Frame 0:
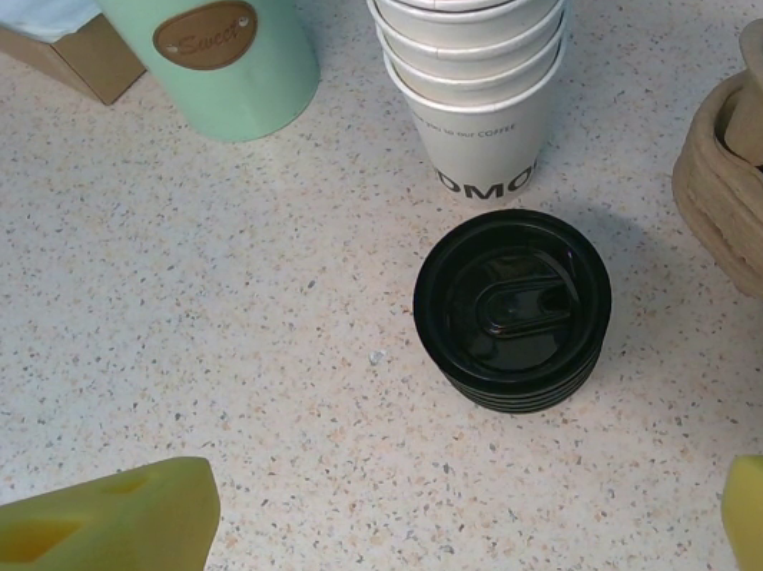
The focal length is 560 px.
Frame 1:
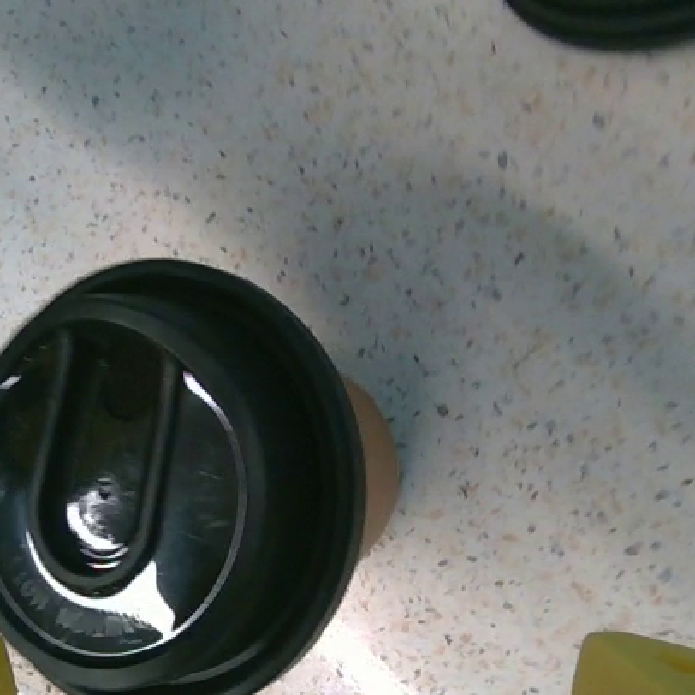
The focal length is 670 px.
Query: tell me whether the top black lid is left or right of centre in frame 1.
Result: left
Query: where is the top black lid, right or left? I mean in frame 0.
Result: right
